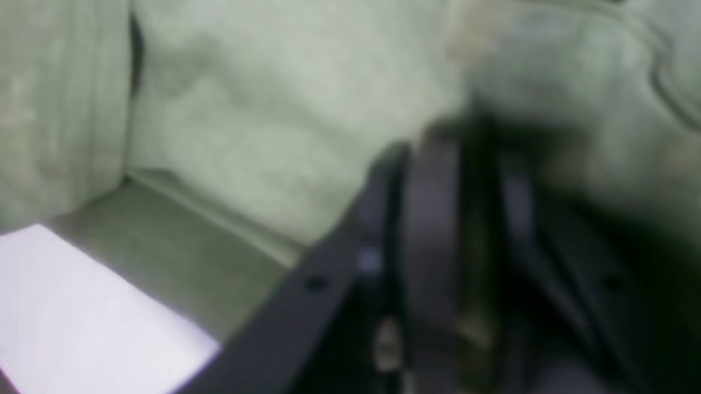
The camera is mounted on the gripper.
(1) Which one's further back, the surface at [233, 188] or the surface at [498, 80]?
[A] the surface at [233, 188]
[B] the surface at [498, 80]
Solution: A
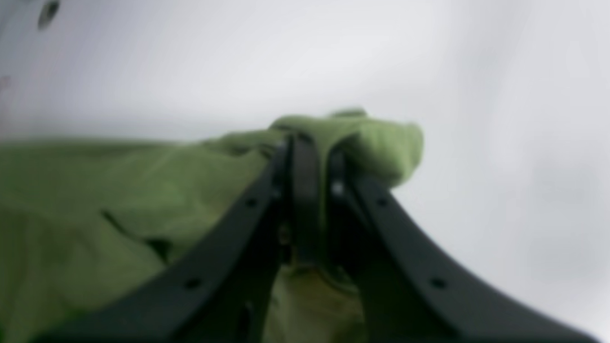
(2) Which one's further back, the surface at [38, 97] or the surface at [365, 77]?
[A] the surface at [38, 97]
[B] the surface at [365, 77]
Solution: A
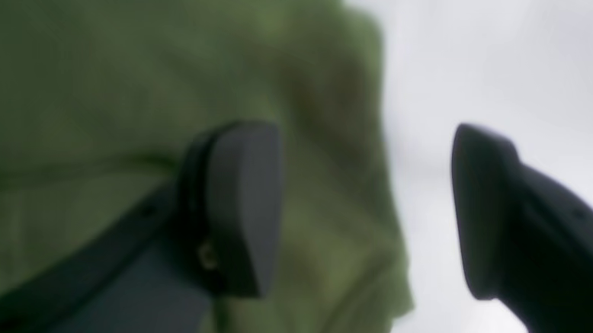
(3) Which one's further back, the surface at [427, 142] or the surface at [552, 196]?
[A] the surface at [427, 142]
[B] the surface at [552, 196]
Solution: A
